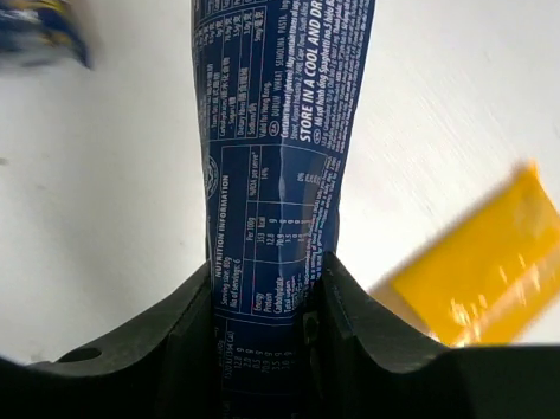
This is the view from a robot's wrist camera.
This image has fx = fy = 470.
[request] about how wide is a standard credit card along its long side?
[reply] it's about 8.6 centimetres along its long side.
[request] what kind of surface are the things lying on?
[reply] they're on a plain, pale surface that looks white or light grey.
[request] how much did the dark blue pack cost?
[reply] i can't tell what it cost from a photo.
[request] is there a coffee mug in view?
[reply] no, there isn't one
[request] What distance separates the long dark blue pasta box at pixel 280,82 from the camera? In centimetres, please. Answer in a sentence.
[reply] The estimated depth of the long dark blue pasta box at pixel 280,82 from the camera is 10.7 cm.
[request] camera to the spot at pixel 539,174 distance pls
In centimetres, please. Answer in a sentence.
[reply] In this image, the depth of the spot at pixel 539,174 is roughly 36.4 cm.
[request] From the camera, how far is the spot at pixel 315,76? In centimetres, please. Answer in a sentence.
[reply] Along the camera's viewing axis, the spot at pixel 315,76 is 10.9 cm out.
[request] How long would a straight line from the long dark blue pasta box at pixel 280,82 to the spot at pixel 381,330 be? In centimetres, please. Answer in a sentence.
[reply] The estimated distance from the spot at pixel 381,330 to the long dark blue pasta box at pixel 280,82 is 5.9 cm.
